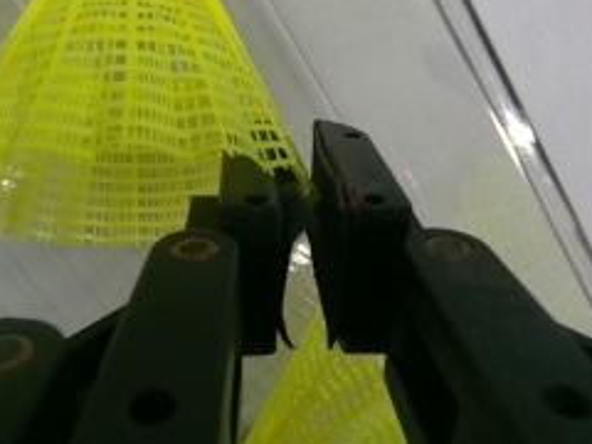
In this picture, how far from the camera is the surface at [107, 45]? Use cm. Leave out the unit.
9.0
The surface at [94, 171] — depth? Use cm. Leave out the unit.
10.0
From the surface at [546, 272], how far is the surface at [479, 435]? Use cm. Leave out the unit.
12.4
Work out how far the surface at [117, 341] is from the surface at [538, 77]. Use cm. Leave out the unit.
14.0
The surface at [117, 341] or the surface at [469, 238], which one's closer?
surface at [117, 341]
